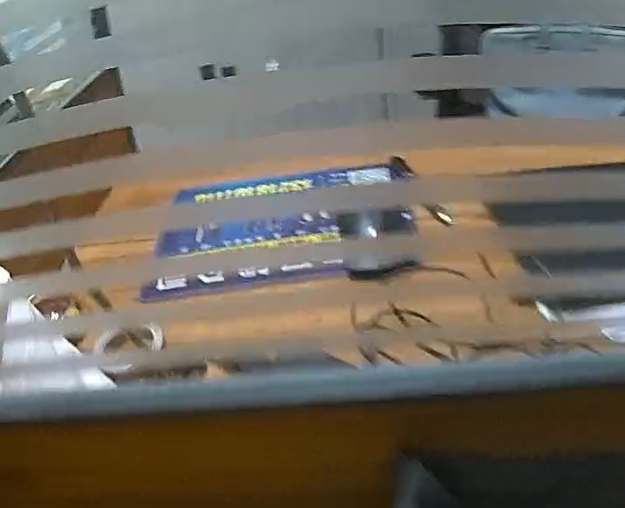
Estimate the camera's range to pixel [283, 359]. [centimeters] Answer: Pixel [283, 359] sits about 28.5 centimeters away.
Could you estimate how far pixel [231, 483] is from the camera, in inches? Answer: The camera is 12.3 inches from pixel [231, 483].
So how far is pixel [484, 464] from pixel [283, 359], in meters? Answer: Roughly 0.107 meters.
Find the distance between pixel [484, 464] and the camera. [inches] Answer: Depth: 11.3 inches.
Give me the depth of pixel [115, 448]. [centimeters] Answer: 31.2 centimeters from the camera.
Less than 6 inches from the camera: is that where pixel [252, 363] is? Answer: No.
